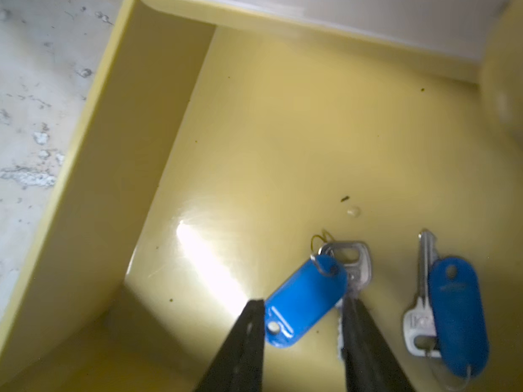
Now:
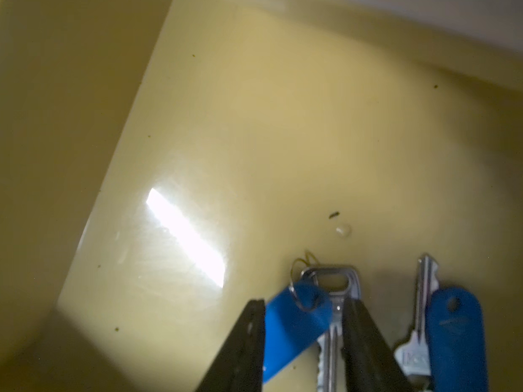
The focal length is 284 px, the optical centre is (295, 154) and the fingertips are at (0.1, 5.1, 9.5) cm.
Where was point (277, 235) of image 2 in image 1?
[298, 216]
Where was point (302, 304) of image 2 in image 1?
[323, 269]
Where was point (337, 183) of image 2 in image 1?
[348, 173]
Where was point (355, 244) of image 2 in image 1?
[364, 222]
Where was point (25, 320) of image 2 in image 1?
[100, 294]
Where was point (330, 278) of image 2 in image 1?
[344, 252]
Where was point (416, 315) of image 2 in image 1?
[420, 282]
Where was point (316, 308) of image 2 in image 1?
[334, 275]
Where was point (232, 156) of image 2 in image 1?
[260, 153]
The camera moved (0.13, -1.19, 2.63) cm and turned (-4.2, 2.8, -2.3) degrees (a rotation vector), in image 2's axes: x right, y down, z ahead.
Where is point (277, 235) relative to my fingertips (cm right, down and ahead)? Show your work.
In image 1: (298, 216)
Lens distortion: small
Without the rotation = (298, 216) rotated by (4.2, -2.8, 2.3) degrees = (282, 194)
Shift in y = 194 - 235 = -41 px
Pixels from centre = 194 - 154 = 40 px
Depth = (focal length × move down - pixels from centre × move ahead) / shift = (284 × (-1.19) - 40 × 2.63) / (-41) = (-337.96 - 105.2) / (-41) = -443.16 / (-41) = 10.8 cm
Right of the camera ≈ -0.7 cm
Down from the camera ≈ 2.9 cm
From the fingertips = (right, down, depth) - fingertips = (-0.7, 2.9, 10.8) - (0.1, 5.1, 9.5) = (-0.8, -2.2, 1.3) cm
Would the fingertips close on that exact spot? no
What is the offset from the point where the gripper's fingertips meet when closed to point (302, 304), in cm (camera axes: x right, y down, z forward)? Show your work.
In image 1: (323, 269)
Lens distortion: small
Without the rotation = (323, 269) rotated by (4.2, -2.8, 2.3) degrees = (304, 246)
Shift in y = 246 - 304 = -58 px
Pixels from centre = 246 - 154 = 92 px
Depth = (focal length × move down - pixels from centre × move ahead) / shift = (284 × (-1.19) - 92 × 2.63) / (-58) = (-337.96 - 241.96) / (-58) = -579.92 / (-58) = 10.0 cm
Right of the camera ≈ 0.2 cm
Down from the camera ≈ 4.9 cm
From the fingertips = (right, down, depth) - fingertips = (0.2, 4.9, 10.0) - (0.1, 5.1, 9.5) = (0.1, -0.2, 0.5) cm
Would the fingertips close on that exact spot? yes
